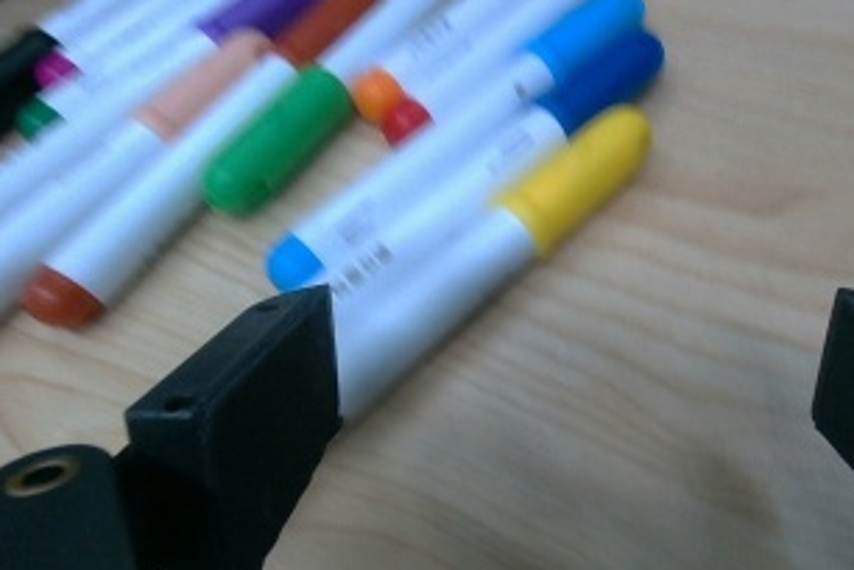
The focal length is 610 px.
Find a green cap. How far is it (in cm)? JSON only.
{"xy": [291, 129], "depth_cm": 15.7}
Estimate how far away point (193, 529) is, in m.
0.062
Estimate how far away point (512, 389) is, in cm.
12.8
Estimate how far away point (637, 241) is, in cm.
14.7
